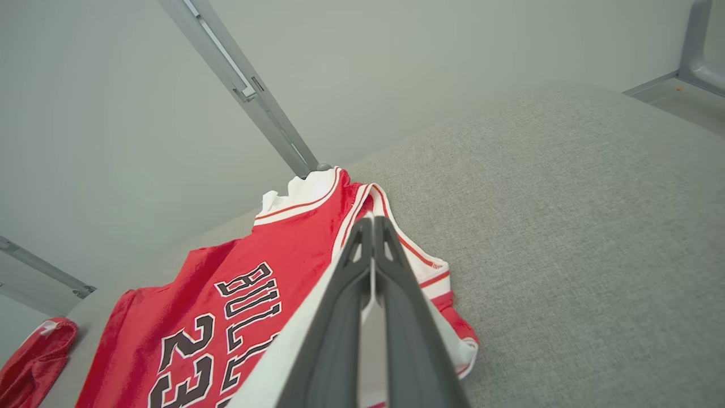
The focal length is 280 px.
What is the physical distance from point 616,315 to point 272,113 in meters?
0.664

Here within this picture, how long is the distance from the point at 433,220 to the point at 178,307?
30.9 centimetres

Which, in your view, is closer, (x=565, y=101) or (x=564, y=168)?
(x=564, y=168)

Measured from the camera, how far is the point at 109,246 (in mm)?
839

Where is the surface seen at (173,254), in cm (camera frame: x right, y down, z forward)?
(-32.4, 8.9, 47.4)

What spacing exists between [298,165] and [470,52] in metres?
0.485

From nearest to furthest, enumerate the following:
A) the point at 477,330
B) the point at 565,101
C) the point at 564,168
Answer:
the point at 477,330, the point at 564,168, the point at 565,101

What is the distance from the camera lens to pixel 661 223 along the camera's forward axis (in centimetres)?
18.8

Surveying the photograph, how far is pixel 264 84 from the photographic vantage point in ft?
1.973

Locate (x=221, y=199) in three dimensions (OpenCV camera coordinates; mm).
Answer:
(-393, -10, 781)

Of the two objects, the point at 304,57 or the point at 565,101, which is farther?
the point at 304,57

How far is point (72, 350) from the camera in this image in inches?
15.99

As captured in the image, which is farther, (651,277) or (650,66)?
(650,66)

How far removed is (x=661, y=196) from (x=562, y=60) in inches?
23.08

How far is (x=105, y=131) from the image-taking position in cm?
61.4

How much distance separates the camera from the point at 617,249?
0.189 metres

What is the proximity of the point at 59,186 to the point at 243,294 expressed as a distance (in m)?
0.765

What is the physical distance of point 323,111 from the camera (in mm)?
655

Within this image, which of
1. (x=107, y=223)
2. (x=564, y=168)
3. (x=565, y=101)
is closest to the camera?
(x=564, y=168)

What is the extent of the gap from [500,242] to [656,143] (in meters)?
0.173

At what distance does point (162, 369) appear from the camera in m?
0.279

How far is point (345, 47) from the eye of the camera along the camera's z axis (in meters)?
0.570

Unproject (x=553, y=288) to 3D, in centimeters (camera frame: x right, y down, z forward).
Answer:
(13.2, 5.9, 18.9)
